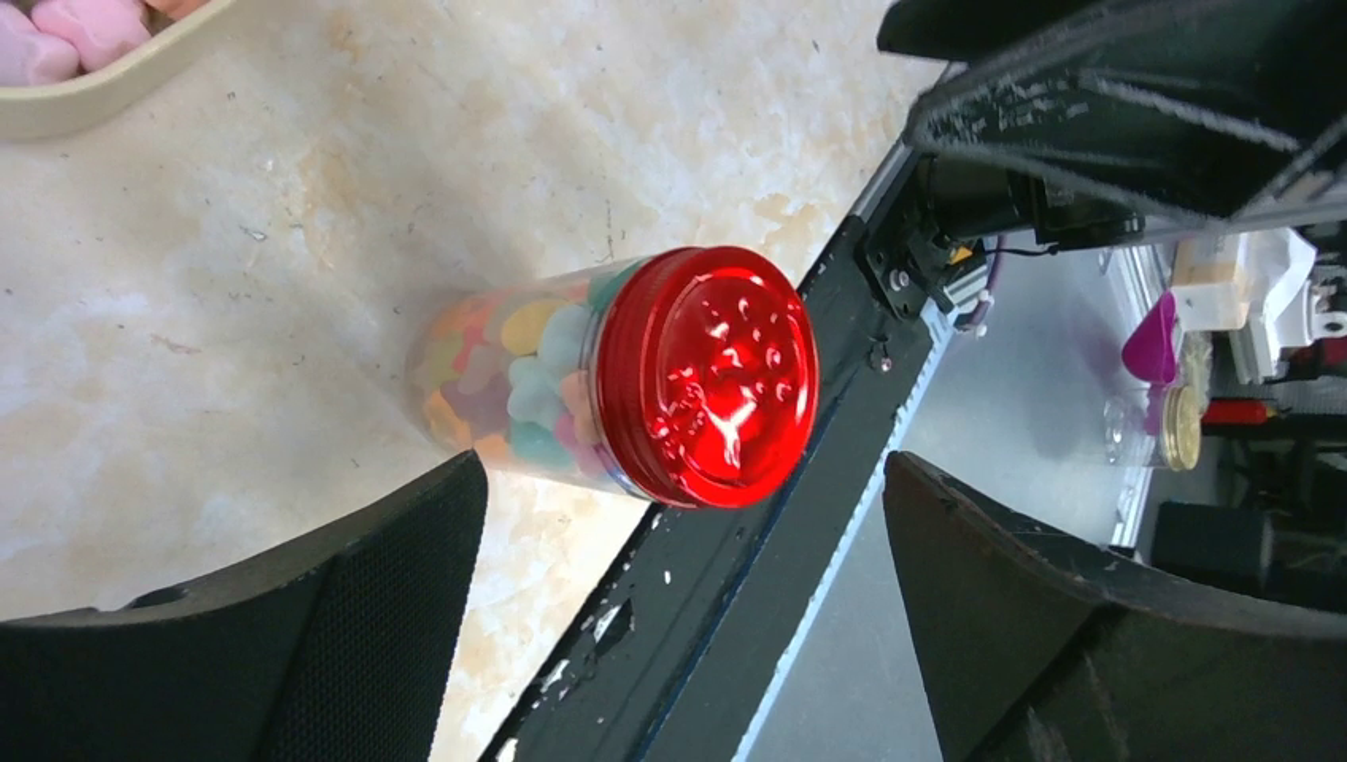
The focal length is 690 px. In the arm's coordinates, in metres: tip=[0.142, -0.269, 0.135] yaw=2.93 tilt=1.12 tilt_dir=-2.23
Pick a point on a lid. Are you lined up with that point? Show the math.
Lid: pixel (712, 378)
Going straight down, the gripper lands at: (681, 470)
Gap right in the picture ≈ 0.008 m
Gap up in the picture ≈ 0.020 m
Picture right, in the arm's axes = (cos(yaw), sin(yaw)) = (cos(2.93), sin(2.93)) = (-0.978, 0.210)
Picture up, in the arm's axes = (-sin(yaw), cos(yaw)) = (-0.210, -0.978)
Move = gap right × picture right + gap up × picture up = 0.008 × (-0.978, 0.210) + 0.020 × (-0.210, -0.978) = (-0.012, -0.018) m
Target = tip + move = (0.142, -0.269) + (-0.012, -0.018) = (0.130, -0.287) m
Distance to move = √((-0.012)² + (-0.018)²) = 0.022 m
Lined up (within 0.02 m)? 0.022 ≥ 0.02, so no
